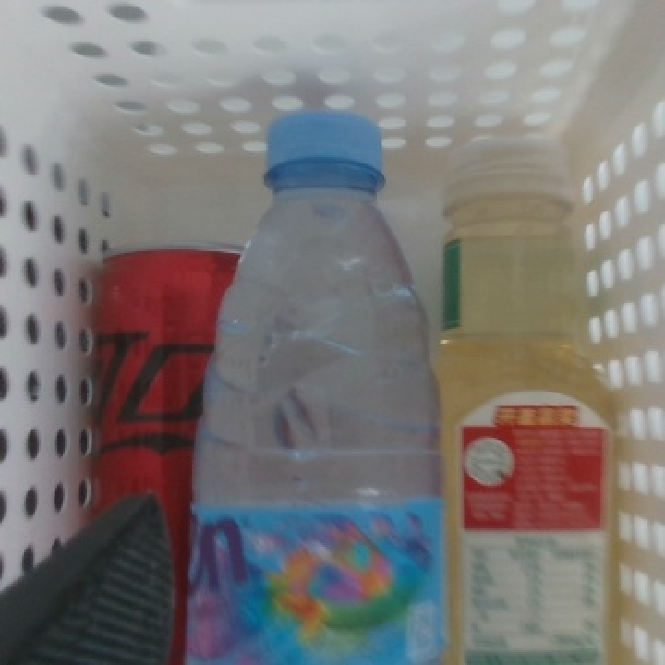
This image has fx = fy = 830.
<question>Still short of the printed label at pixel column 316, row 579 after the jaws advance 74 mm straight ahead? (yes/no)</question>
<answer>No</answer>
<question>Quick sanity check: is the cap at pixel column 518, row 165 closer than 120 mm to the end effector tips? (yes/no)</question>
<answer>No</answer>
<question>Operator question: is the red can on the right of the gripper? (yes/no)</question>
<answer>No</answer>
